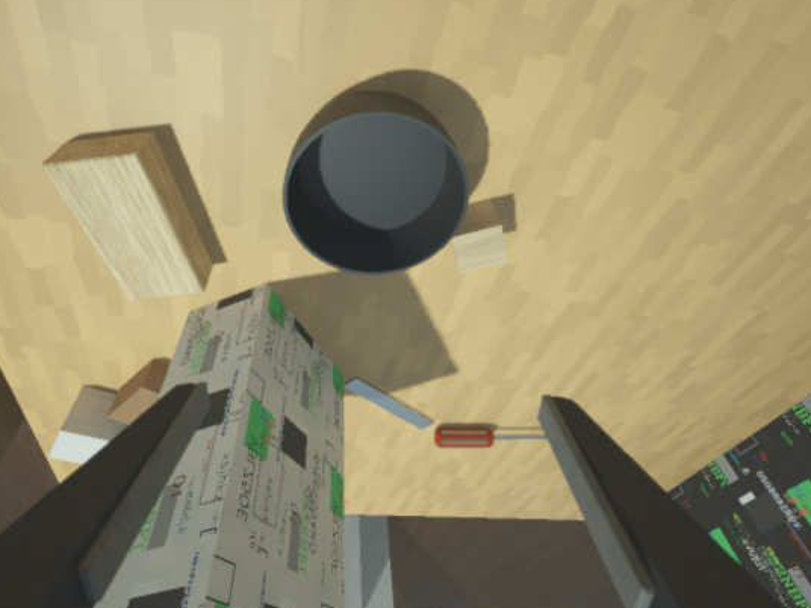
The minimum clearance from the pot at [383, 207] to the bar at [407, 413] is 18.1 cm.
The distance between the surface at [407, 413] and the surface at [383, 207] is 28.0 cm.
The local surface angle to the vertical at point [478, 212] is 0°.
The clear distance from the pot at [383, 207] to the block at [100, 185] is 7.8 cm.
